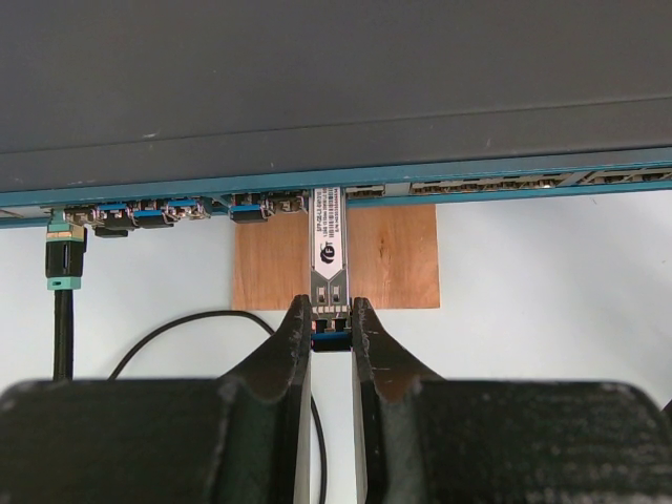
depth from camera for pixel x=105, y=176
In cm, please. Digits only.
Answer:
15.2
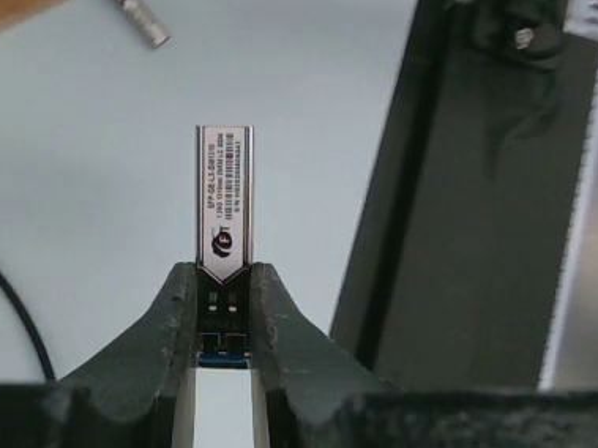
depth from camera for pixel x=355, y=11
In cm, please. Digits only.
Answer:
43.2
